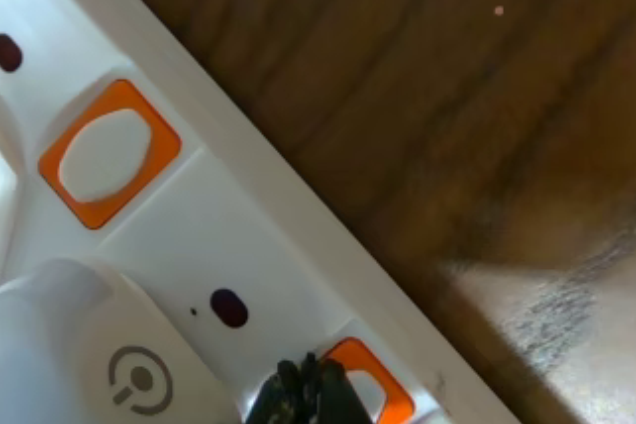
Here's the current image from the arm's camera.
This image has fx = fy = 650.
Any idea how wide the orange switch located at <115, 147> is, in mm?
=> 15 millimeters
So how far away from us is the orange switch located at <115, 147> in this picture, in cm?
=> 10 centimeters
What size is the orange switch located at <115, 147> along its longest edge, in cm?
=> 2 centimeters
